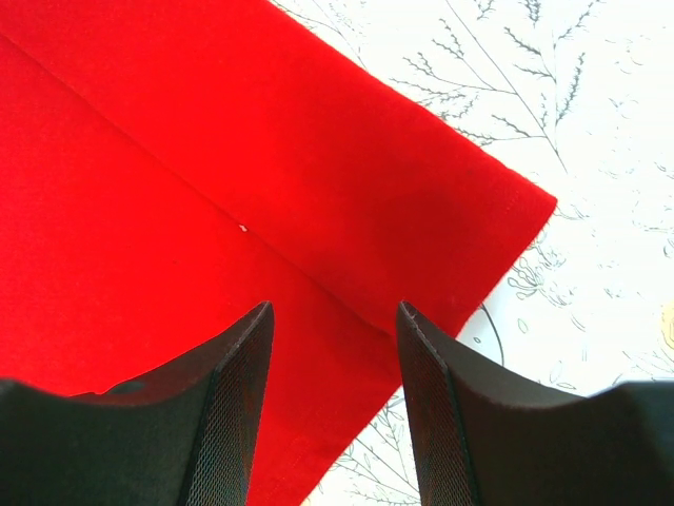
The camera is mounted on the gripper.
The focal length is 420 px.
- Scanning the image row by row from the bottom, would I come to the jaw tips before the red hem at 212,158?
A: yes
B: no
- A
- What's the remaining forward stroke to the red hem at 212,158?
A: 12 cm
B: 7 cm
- B
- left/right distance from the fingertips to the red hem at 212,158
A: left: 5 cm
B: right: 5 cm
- A
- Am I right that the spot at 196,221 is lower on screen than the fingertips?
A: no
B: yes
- A
